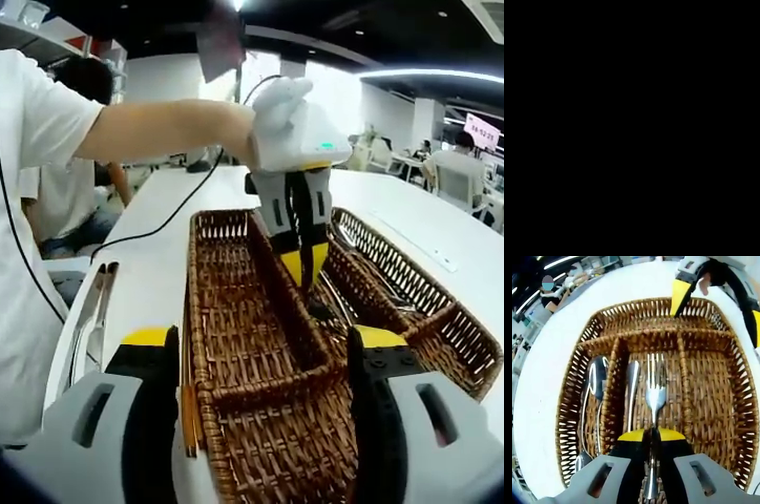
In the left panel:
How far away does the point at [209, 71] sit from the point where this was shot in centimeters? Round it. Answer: Maybe 86 cm.
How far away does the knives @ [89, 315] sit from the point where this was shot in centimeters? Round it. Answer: Maybe 19 cm.
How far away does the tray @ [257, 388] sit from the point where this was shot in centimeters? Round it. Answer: Maybe 11 cm.
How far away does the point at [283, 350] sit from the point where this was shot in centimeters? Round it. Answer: Maybe 18 cm.
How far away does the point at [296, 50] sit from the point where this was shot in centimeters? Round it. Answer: Maybe 278 cm.
